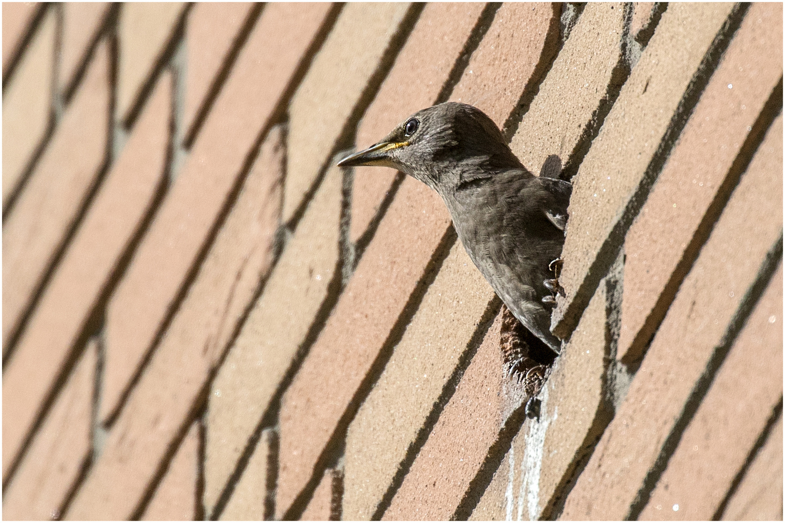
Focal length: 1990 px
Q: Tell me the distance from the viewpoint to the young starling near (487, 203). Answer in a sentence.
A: Seen from the camera, the young starling near (487, 203) lies at a depth of 67.3 cm.
